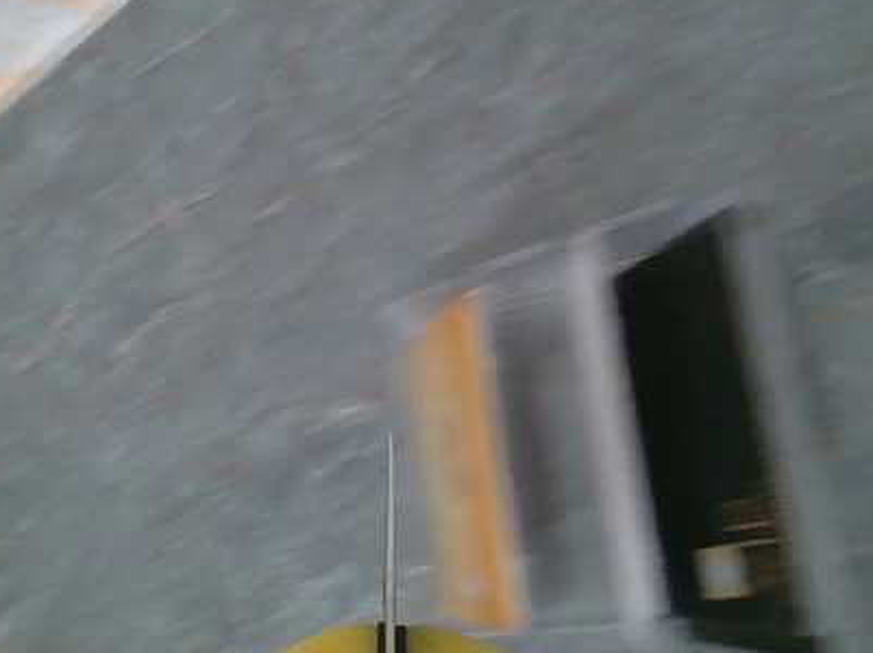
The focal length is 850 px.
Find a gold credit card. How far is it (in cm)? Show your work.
Location: (451, 358)
Edges: (442, 309), (487, 626)
Span in the image = sqrt((487 - 442)^2 + (626 - 309)^2) = 320 px
Actual span: about 8.5 cm
Depth = focal length * actual span / span in the image = 850 * 8.5 / 320 = 22.6 cm
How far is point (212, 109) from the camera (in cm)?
34.9
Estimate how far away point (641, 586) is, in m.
0.177
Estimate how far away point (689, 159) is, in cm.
25.0
